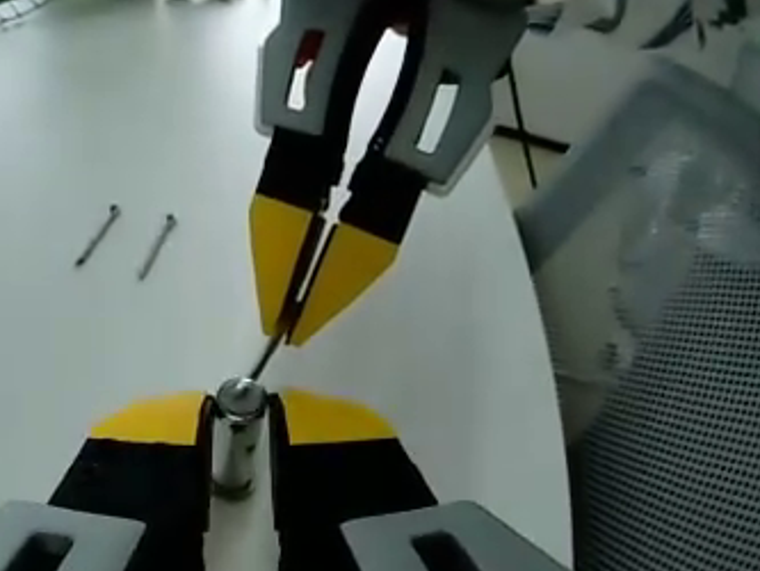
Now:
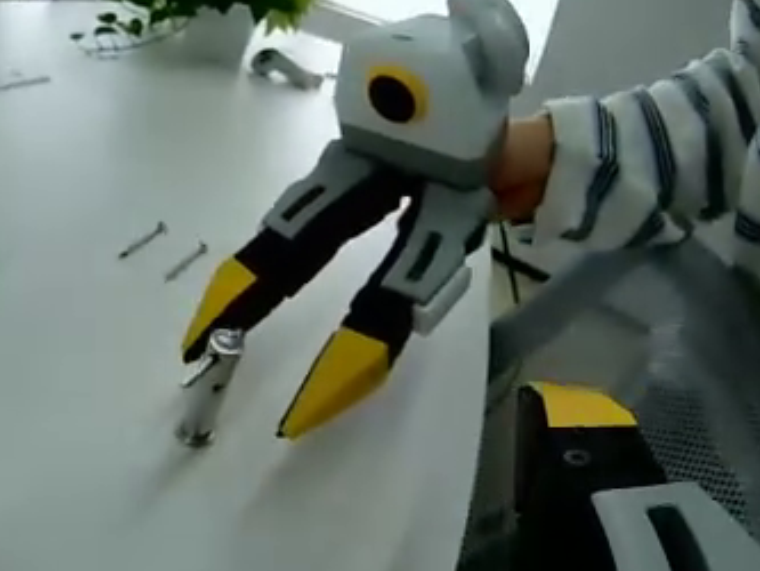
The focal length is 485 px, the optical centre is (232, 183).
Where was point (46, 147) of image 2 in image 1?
out of view
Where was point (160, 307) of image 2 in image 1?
[142, 312]
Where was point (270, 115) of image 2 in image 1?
[198, 38]
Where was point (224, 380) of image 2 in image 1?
[254, 439]
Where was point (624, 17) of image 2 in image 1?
out of view
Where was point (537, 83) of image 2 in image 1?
out of view
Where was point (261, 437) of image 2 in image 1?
hidden
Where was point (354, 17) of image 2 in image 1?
out of view
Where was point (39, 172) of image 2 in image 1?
out of view
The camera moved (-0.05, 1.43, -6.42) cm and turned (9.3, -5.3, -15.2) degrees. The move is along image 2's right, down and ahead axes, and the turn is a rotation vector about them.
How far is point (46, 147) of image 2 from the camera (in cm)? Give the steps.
Same point in image 1: out of view, so can't triangulate
Depth ≈ 42.1 cm
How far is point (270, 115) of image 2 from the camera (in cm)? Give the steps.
Same point in image 1: (198, 38)
Lens distortion: small
With the camera's turn undone = (198, 38) rotated by (-9.3, 5.3, 15.2) degrees = (271, 122)
Disparity in y = 122 - 115 = 7 px, too small to triangulate
Depth ≈ 69.7 cm
